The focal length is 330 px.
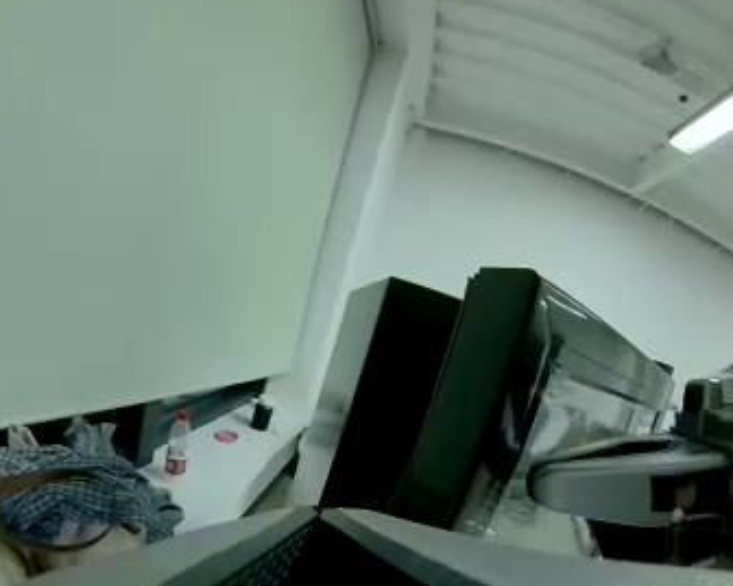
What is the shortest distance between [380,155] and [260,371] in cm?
129.1

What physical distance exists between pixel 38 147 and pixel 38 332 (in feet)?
1.043

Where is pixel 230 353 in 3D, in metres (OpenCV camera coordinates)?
(-0.480, 0.209, 1.082)

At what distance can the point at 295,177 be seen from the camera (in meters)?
1.265

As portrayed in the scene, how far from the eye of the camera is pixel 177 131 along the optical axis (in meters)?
0.646

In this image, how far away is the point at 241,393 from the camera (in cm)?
150.8

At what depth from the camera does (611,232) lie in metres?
2.551

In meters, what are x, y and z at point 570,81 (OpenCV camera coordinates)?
(1.367, -1.432, 1.919)

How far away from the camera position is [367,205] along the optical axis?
69.70 inches

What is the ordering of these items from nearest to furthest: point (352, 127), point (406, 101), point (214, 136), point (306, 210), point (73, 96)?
1. point (73, 96)
2. point (214, 136)
3. point (306, 210)
4. point (352, 127)
5. point (406, 101)

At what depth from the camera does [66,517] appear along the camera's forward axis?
28.3 cm

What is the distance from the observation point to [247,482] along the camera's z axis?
0.924m

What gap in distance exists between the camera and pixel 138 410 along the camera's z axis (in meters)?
0.724

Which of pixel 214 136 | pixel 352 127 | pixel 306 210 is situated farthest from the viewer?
pixel 352 127

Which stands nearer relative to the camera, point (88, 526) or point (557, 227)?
point (88, 526)

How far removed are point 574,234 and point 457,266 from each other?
3.441 feet

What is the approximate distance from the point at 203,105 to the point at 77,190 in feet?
1.262

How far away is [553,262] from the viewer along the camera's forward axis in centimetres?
258.0

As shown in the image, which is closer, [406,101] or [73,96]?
[73,96]

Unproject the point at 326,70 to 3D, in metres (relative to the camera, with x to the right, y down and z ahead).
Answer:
(-0.143, -0.934, 1.272)

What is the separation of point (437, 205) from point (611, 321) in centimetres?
173.7

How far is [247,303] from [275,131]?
1.974 feet
